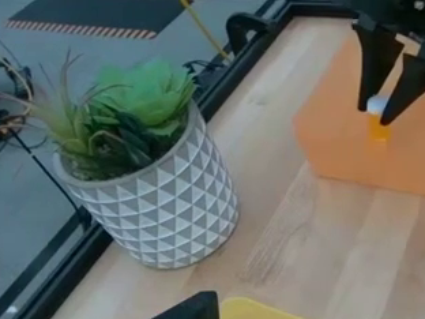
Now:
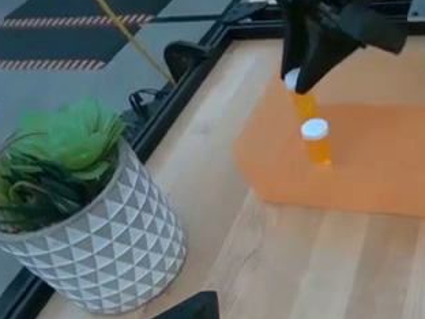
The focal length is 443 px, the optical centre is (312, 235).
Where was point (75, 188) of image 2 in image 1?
[148, 143]
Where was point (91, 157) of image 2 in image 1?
[165, 114]
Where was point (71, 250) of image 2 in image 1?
[138, 201]
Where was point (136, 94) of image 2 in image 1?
[189, 65]
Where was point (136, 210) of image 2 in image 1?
[200, 170]
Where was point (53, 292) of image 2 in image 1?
[112, 241]
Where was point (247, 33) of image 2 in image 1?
[310, 10]
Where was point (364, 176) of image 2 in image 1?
[423, 158]
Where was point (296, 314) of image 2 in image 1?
[343, 285]
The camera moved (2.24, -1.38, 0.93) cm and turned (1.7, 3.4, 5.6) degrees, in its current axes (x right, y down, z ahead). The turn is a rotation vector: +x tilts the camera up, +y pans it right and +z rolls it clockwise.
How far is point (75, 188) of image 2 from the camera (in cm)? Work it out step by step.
In image 1: (148, 143)
Lens distortion: small
With the camera's turn undone = (148, 143) rotated by (-1.7, -3.4, -5.6) degrees = (111, 173)
Parallax in x = 111 - 75 = 36 px
Pixels from centre = 111 - 312 = -201 px
Depth = (focal length * move right - pixels from centre * move ahead) / parallax = (443 * 2.24 - (-201) * 0.93) / 36 = (992.32 - (-186.93)) / 36 = 1179.25 / 36 = 32.8 cm
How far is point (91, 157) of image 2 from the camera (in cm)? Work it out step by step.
In image 1: (165, 114)
Lens distortion: small
With the camera's turn undone = (165, 114) rotated by (-1.7, -3.4, -5.6) degrees = (126, 142)
Parallax in x = 126 - 91 = 35 px
Pixels from centre = 126 - 312 = -186 px
Depth = (focal length * move right - pixels from centre * move ahead) / parallax = (443 * 2.24 - (-186) * 0.93) / 35 = (992.32 - (-172.98)) / 35 = 1165.3 / 35 = 33.3 cm
